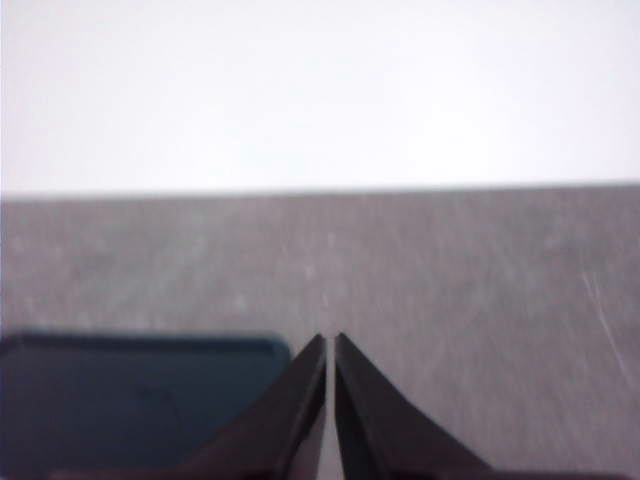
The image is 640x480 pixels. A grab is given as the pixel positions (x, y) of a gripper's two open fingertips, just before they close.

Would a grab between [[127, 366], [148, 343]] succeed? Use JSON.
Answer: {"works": false, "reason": "misses"}

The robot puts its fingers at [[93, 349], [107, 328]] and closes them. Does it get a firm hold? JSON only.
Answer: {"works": true}

